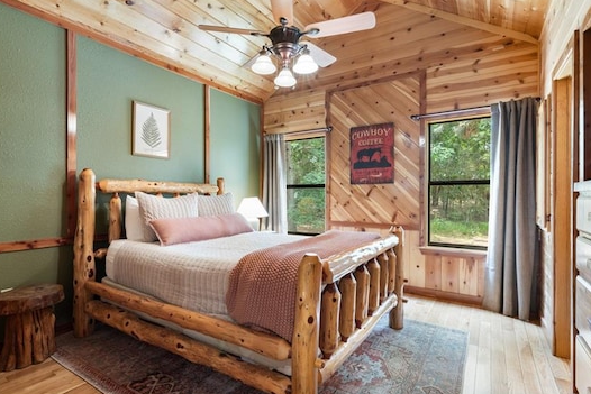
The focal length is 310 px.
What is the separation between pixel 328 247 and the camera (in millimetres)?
1994

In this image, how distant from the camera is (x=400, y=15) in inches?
147

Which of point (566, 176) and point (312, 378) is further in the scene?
point (566, 176)

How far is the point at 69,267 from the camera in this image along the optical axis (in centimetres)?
253

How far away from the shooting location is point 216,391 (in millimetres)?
1788

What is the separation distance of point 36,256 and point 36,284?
0.23 m

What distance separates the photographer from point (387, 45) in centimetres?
382

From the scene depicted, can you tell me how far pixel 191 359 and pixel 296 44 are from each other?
2080 mm

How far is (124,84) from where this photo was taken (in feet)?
9.59

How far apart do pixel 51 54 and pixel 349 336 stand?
3.12 meters

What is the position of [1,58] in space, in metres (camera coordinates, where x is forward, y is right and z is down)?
(2.11, -2.19, -1.03)

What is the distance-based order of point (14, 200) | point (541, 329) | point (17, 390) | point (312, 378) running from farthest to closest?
1. point (541, 329)
2. point (14, 200)
3. point (17, 390)
4. point (312, 378)

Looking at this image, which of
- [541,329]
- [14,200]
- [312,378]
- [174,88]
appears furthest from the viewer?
[174,88]

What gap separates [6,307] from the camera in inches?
71.0

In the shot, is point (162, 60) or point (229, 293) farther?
point (162, 60)

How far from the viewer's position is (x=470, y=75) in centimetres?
341

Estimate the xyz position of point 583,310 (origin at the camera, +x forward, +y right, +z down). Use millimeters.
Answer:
(1530, 1332, 529)

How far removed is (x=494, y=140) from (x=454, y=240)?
3.78 feet

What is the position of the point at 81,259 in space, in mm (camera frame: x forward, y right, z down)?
(2416, -1800, 528)

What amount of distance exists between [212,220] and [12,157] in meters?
1.63

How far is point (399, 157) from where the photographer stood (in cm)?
376

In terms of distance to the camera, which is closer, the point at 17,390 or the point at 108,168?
the point at 17,390

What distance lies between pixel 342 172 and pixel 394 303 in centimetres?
196
